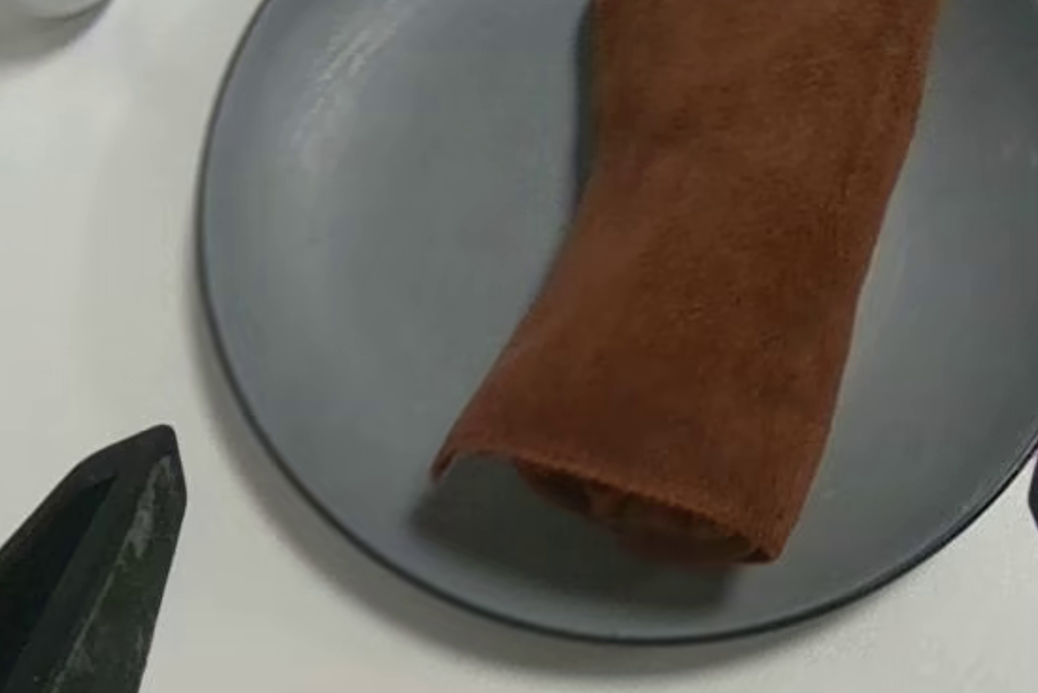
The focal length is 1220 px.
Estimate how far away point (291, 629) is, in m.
0.316
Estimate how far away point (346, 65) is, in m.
0.328
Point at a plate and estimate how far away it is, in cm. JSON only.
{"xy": [395, 138], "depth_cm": 32.9}
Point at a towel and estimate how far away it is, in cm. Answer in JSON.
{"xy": [655, 399], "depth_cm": 26.5}
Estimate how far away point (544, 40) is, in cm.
33.1
